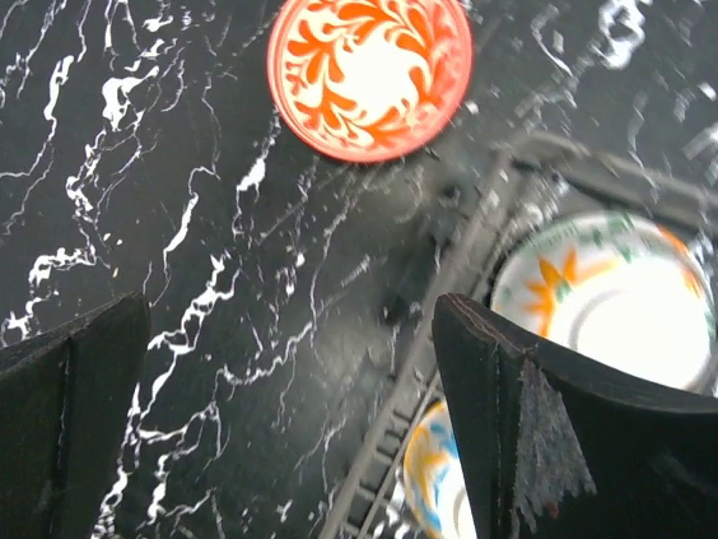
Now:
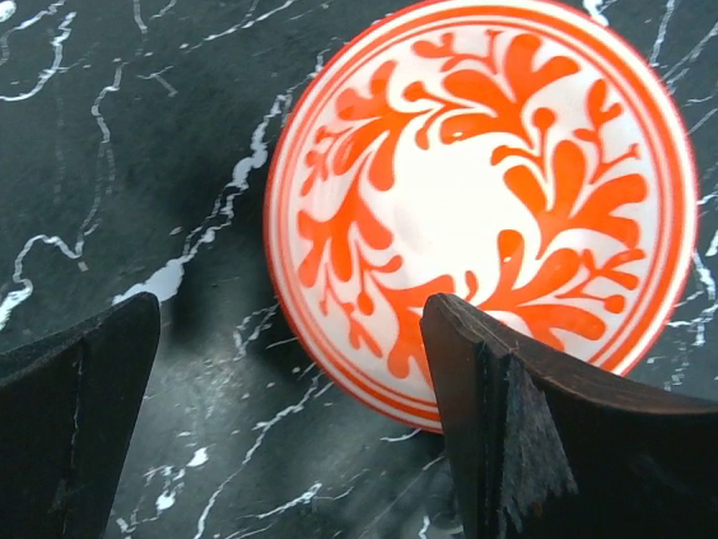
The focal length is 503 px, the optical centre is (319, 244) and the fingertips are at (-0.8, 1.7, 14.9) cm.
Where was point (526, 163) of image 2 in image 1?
[402, 31]
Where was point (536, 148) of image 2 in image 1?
[400, 21]
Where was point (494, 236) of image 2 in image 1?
[407, 75]
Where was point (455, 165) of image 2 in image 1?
[371, 51]
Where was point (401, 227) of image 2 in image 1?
[358, 95]
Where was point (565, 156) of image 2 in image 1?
[413, 16]
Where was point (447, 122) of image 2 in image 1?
[355, 34]
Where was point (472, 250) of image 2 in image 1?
[400, 88]
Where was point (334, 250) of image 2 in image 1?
[326, 118]
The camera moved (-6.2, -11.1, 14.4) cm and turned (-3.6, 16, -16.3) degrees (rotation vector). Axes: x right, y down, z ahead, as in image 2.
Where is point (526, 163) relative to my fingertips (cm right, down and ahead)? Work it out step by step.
Same point in image 1: (402, 31)
Lens distortion: small
With the camera's turn undone = (402, 31) rotated by (3.6, -16, 16.3) degrees = (324, 11)
Disparity in x = 324 - 526 = -202 px
Pixels from centre = 324 - 319 = 5 px
Depth = (focal length × move right - pixels from centre × move ahead) / disparity = (503 × (-6.2) - 5 × 14.4) / (-202) = (-3118.6 - 72) / (-202) = -3190.6 / (-202) = 15.8 cm
Right of the camera = (x - centre x) × depth / focal length = (526 - 319) × 15.8 / 503 = 6.5 cm
Down from the camera = (y - centre y) × depth / focal length = (163 - 244) × 15.8 / 503 = -2.5 cm
From the fingertips = (right, down, depth) - fingertips = (6.5, -2.5, 15.8) - (-0.8, 1.7, 14.9) = (7.3, -4.2, 0.9) cm
Is that point where the fingertips would close? no
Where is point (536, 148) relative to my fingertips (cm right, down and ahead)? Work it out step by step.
Same point in image 1: (400, 21)
Lens distortion: small
With the camera's turn undone = (400, 21) rotated by (3.6, -16, 16.3) degrees = (325, 0)
Disparity in x = 325 - 536 = -211 px
Pixels from centre = 325 - 319 = 6 px
Depth = (focal length × move right - pixels from centre × move ahead) / disparity = (503 × (-6.2) - 6 × 14.4) / (-211) = (-3118.6 - 86.4) / (-211) = -3205 / (-211) = 15.2 cm
Right of the camera = (x - centre x) × depth / focal length = (536 - 319) × 15.2 / 503 = 6.6 cm
Down from the camera = (y - centre y) × depth / focal length = (148 - 244) × 15.2 / 503 = -2.9 cm
From the fingertips = (right, down, depth) - fingertips = (6.6, -2.9, 15.2) - (-0.8, 1.7, 14.9) = (7.4, -4.6, 0.3) cm
Is that point where the fingertips would close? no
